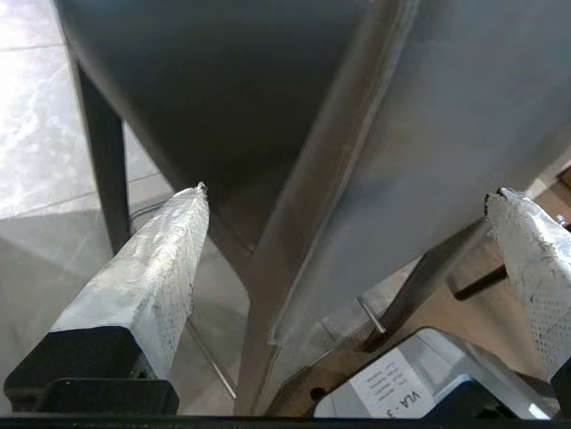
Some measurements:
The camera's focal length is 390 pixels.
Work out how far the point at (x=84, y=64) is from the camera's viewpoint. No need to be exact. Roughly 39 cm.
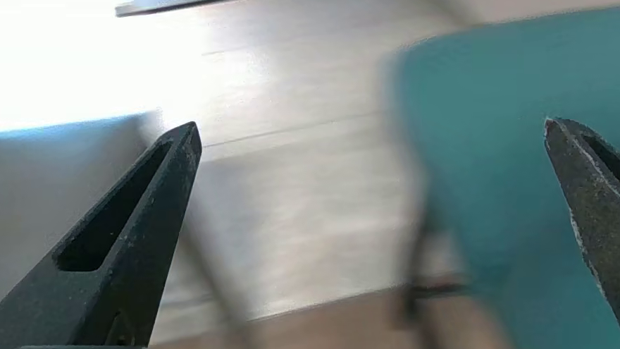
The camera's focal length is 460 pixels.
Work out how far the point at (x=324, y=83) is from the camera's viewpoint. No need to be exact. Roughly 151 cm.
